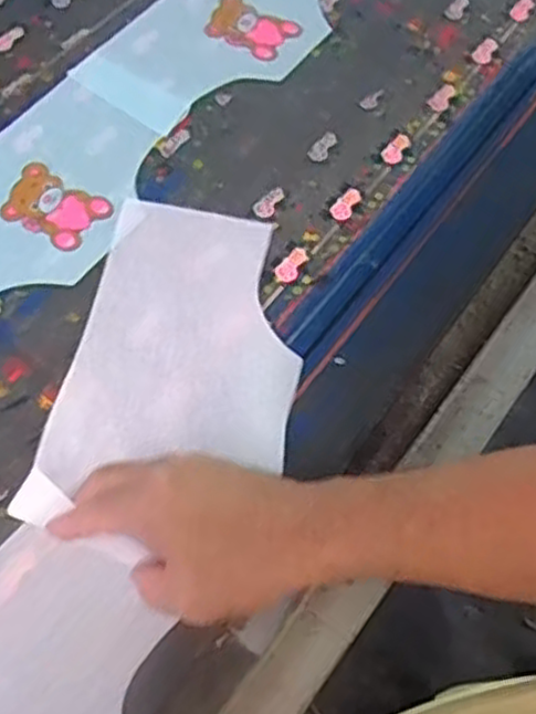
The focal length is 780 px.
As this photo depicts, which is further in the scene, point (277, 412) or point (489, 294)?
point (489, 294)

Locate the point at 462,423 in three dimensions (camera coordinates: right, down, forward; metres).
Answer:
(0.142, 0.049, 0.580)

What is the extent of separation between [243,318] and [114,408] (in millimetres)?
117

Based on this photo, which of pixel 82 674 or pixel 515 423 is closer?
pixel 82 674

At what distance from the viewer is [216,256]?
2.020 feet

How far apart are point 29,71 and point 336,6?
0.303 m

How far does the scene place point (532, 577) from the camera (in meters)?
0.411

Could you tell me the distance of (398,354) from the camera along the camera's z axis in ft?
2.034

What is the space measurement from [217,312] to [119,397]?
9.8 cm

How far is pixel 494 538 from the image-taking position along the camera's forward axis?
0.402m

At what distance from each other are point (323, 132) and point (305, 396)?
0.830 ft

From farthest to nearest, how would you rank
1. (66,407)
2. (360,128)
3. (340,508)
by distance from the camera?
(360,128)
(66,407)
(340,508)

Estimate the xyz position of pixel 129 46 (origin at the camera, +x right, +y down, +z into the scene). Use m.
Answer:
(-0.130, -0.291, 0.727)

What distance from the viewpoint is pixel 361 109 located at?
70.3cm

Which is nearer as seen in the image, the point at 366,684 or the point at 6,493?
the point at 6,493

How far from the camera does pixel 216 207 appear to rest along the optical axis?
0.647 m

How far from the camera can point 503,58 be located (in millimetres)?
744

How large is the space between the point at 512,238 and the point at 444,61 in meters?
0.184

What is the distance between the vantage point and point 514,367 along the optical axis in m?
0.600

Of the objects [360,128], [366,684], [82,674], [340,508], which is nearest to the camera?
[340,508]

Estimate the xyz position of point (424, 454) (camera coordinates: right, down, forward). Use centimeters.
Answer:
(11.1, 6.9, 56.2)

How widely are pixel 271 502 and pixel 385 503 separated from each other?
5.9 centimetres

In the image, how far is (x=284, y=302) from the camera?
60.5 centimetres
